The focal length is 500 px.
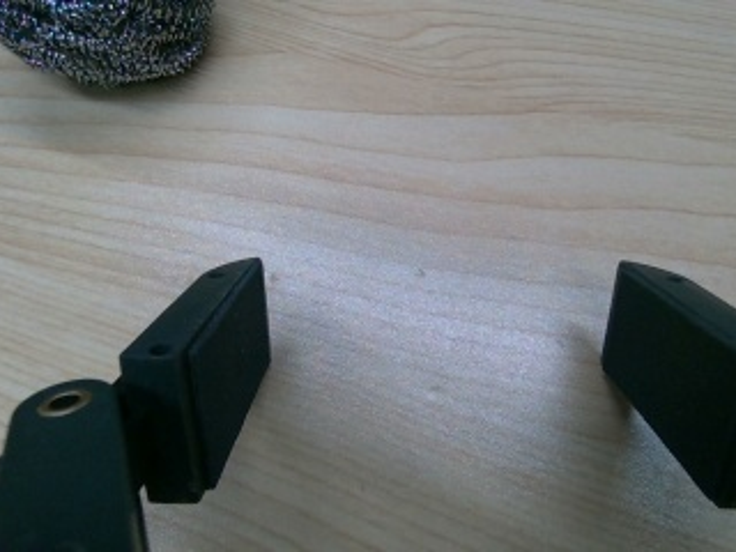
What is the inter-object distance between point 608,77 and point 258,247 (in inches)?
4.46

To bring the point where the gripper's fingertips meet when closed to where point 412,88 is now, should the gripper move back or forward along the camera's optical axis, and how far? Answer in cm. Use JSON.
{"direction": "forward", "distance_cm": 3.3}

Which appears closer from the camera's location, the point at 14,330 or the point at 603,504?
the point at 603,504

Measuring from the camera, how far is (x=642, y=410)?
8.1cm

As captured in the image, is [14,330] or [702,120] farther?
[702,120]

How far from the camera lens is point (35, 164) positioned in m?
0.14

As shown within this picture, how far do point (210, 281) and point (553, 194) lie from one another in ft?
0.29

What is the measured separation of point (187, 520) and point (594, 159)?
12.7 cm

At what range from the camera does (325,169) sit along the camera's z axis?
13.2 centimetres

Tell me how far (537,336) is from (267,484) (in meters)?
0.06

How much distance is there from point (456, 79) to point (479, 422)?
0.10m

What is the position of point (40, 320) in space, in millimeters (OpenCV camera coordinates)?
(-73, 10, 115)

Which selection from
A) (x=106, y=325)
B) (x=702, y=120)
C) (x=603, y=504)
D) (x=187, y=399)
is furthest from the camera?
(x=702, y=120)

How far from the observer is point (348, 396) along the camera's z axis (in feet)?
0.34

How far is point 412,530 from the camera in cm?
9.3

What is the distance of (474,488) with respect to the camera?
9.6 cm

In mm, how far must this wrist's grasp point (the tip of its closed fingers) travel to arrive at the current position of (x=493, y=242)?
23

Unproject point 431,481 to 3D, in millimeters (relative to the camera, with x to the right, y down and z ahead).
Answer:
(12, 40, 97)

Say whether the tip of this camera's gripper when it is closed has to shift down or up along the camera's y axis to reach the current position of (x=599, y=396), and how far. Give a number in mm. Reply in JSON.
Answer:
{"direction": "down", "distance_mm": 19}

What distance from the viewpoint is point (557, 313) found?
11.2cm

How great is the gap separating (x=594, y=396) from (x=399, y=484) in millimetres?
45

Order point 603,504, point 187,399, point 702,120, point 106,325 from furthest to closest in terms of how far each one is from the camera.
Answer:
point 702,120 → point 106,325 → point 603,504 → point 187,399

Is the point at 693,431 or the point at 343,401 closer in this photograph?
the point at 693,431

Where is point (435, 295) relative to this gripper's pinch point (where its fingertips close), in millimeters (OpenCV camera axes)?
(1, -2, 3)

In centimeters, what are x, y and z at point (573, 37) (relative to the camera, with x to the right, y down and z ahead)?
(6.5, -7.5, 15.2)

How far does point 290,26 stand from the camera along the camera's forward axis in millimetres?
158

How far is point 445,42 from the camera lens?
15.3 centimetres
